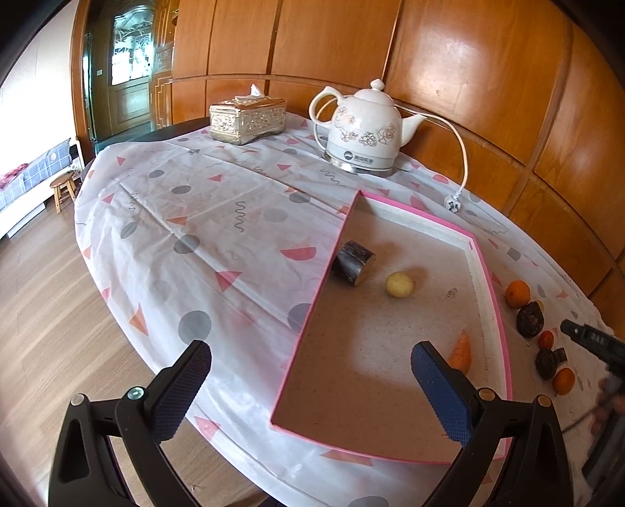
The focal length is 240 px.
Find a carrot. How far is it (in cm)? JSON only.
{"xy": [461, 353], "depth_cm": 16.9}
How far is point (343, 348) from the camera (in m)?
0.182
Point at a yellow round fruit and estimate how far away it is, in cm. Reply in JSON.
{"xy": [400, 284], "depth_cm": 21.5}
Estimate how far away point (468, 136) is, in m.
0.384
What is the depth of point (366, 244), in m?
0.274
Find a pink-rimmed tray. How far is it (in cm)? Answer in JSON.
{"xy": [416, 325], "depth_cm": 20.6}
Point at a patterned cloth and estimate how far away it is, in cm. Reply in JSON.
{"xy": [195, 234], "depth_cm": 25.0}
